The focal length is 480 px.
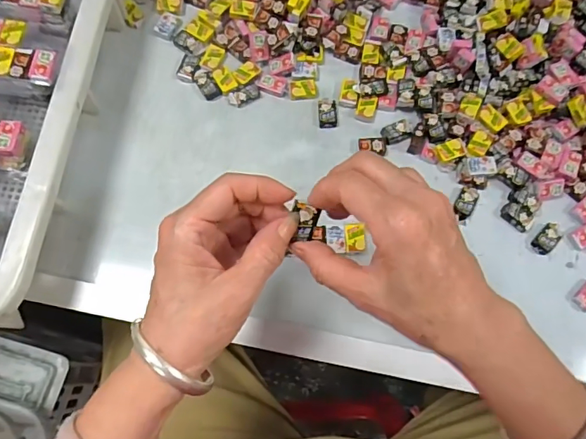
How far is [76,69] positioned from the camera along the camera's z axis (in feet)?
1.28

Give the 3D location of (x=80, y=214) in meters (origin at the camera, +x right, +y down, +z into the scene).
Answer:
(-0.190, -0.005, 0.426)

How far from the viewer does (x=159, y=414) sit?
0.26m

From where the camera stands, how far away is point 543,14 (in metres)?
0.46

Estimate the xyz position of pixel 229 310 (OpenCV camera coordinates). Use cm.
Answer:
(-3.4, 4.9, 25.3)

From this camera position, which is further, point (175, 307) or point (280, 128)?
point (280, 128)

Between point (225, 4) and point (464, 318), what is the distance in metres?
0.38

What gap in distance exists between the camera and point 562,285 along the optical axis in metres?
0.42

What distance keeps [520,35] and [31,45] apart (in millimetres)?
443

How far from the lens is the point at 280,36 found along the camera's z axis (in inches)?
17.84

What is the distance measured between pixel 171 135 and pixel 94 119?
7.4cm

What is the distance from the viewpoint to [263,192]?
0.28 m

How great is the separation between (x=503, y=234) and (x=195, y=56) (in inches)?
13.29

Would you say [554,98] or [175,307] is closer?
[175,307]

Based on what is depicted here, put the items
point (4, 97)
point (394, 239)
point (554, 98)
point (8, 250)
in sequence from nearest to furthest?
point (394, 239)
point (8, 250)
point (4, 97)
point (554, 98)

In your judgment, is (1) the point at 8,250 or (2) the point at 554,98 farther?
(2) the point at 554,98

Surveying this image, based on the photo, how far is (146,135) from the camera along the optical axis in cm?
45.2

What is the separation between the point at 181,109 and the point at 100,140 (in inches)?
3.18

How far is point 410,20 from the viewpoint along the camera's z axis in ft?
1.60

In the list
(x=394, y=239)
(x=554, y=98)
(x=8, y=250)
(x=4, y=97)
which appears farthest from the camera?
(x=554, y=98)

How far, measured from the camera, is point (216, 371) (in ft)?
1.66

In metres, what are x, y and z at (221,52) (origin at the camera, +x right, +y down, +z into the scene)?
(-0.071, -0.166, 0.472)

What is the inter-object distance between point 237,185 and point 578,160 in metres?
0.34
